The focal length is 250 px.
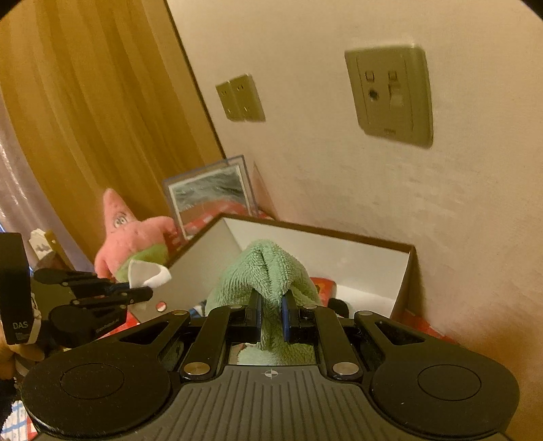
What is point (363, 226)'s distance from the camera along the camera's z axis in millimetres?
337

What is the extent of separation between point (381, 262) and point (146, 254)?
483mm

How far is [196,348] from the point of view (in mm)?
69

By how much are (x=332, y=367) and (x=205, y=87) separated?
657 mm

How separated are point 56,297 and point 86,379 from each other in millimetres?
217

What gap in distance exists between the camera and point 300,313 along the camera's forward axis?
4.08 inches

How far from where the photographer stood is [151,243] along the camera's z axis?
547mm

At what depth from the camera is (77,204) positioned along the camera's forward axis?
528 millimetres

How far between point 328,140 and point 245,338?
275 millimetres

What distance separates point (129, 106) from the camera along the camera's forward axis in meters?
0.509

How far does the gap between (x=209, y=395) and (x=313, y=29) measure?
303 mm

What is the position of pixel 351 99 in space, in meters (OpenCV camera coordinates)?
(0.083, -0.140, 0.229)

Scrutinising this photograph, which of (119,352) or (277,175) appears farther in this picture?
(277,175)

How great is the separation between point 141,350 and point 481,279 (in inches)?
11.00

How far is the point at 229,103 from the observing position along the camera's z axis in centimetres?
47.4

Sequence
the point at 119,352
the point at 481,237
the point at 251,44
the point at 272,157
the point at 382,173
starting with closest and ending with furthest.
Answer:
the point at 119,352
the point at 481,237
the point at 382,173
the point at 251,44
the point at 272,157

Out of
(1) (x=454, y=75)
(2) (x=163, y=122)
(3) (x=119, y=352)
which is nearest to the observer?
(3) (x=119, y=352)

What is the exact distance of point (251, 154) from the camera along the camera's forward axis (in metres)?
0.541

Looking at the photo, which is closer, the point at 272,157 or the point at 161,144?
the point at 272,157

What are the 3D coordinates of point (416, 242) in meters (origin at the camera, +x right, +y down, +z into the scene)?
(0.167, 0.009, 0.258)

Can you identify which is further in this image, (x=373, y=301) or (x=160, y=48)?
(x=160, y=48)

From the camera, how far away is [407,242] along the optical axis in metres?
0.272

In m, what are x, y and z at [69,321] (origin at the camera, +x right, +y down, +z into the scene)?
(-0.180, 0.077, 0.163)
